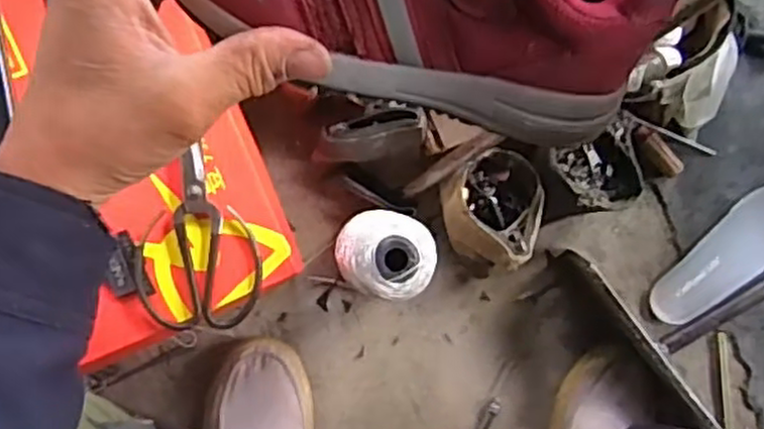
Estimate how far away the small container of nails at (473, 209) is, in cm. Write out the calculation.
Opposite edges: (496, 147), (496, 265)
Physical size ~ 11.2 cm
Apparent size = 265 - 147 = 118 px
Focal length ~ 740 px
Depth = focal length * physical size / apparent size = 740 * 11.2 / 118 = 70.2 cm
